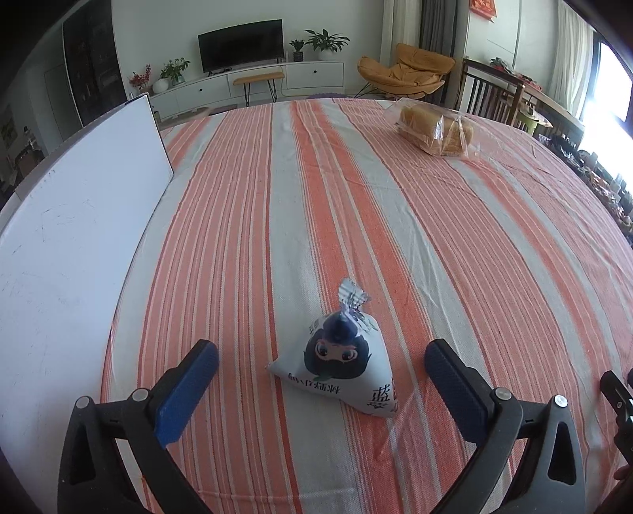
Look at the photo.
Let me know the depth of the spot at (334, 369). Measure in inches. About 3.1 in.
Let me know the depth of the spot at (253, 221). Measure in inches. About 6.6 in.
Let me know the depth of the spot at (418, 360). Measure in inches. About 4.3 in.
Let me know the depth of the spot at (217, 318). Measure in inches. About 4.9 in.
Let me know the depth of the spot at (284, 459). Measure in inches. About 3.3 in.
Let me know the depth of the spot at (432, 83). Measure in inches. About 49.0 in.
